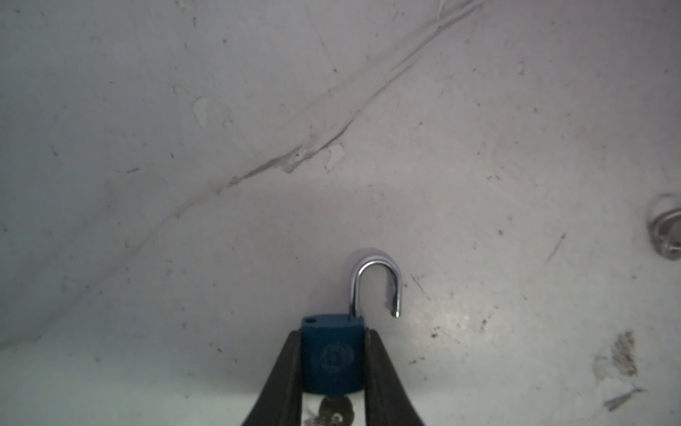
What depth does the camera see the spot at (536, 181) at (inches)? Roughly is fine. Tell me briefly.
Looking through the camera, the spot at (536, 181) is about 4 in away.
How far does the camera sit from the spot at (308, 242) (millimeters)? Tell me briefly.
The spot at (308, 242) lies at roughly 99 mm from the camera.
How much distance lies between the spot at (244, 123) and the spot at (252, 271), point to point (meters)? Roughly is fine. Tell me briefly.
From the spot at (244, 123) to the spot at (252, 271) it is 0.06 m.
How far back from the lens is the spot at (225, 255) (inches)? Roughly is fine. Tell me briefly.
The range from the camera to the spot at (225, 255) is 4 in.
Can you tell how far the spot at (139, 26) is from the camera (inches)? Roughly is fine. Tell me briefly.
The range from the camera to the spot at (139, 26) is 4 in.
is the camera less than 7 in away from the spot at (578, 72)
Yes
